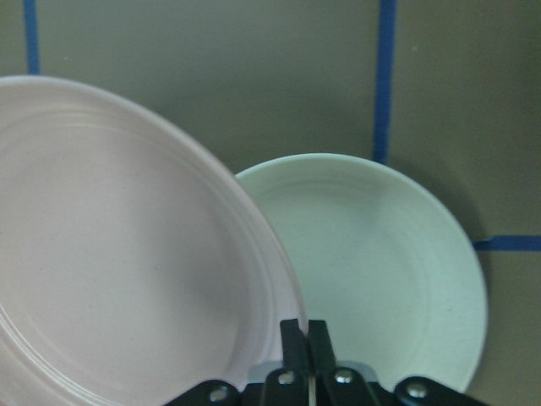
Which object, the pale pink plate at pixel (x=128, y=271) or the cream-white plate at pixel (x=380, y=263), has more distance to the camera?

cream-white plate

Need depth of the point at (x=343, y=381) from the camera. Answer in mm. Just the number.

112

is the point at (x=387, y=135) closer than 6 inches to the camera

no

